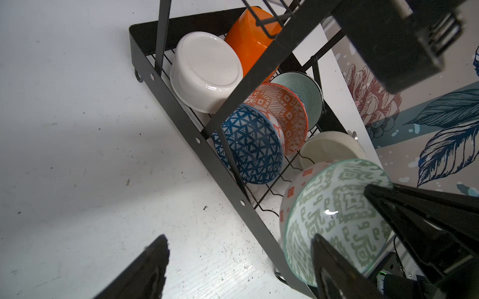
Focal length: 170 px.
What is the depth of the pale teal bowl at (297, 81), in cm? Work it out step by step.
Physical size ≈ 9.2 cm
Opposite edges: (285, 72), (320, 116)
Size in pixels = √((320 - 285)² + (116 - 72)²) = 56 px
Depth = focal length · physical size / size in pixels = 170 · 9.2 / 56 = 27.9 cm
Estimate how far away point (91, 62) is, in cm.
23.9
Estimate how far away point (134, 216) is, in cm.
20.9
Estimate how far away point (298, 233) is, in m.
0.186
